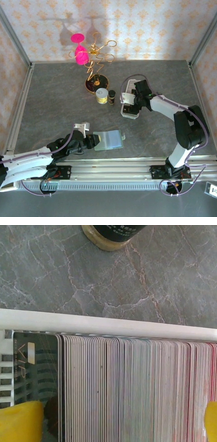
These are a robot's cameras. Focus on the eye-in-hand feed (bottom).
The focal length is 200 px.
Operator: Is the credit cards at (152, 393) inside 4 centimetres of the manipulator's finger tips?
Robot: Yes.
